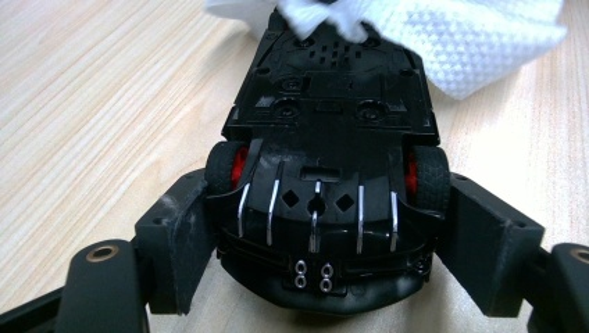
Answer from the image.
Q: Would turning the camera right swing it toward or away from the wipe?
A: Toward
Q: In image pixels, stepping by dx = x of the black toy car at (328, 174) minus x of the wipe moves you which way, right or left?
A: Left
Q: Under the convention that brightness falls off with distance from the lens in a depth image, which object shows up more dimly, the wipe or the black toy car?
A: The wipe
